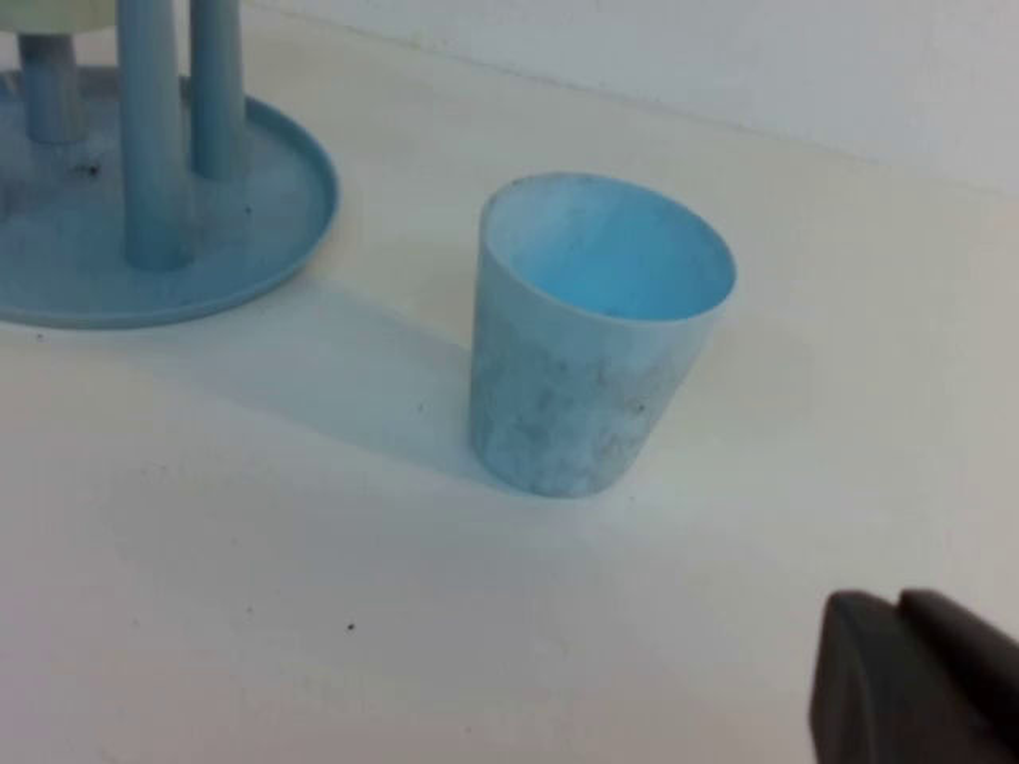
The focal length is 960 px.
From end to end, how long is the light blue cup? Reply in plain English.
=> About 0.104 m.
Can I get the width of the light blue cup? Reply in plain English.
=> The light blue cup: about 0.069 m.
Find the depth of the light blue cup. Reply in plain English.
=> Its depth is about 0.332 m.
